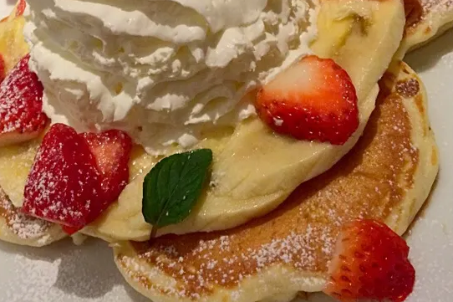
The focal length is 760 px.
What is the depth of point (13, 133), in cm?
23.0
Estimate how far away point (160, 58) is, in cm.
19.6
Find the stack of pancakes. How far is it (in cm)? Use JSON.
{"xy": [258, 165], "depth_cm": 20.7}
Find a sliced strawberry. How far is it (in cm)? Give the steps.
Location: (77, 176)
Endpoints: (31, 214), (124, 133)
Apparent size = sqrt((124 - 31)^2 + (214 - 133)^2) = 123 px
Physical size ≈ 3.4 cm
Distance from the camera = focal length * physical size / apparent size = 760 * 3.4 / 123 = 21.0 cm
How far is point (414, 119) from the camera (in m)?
0.220
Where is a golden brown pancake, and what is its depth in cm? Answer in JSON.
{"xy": [297, 220], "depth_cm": 21.0}
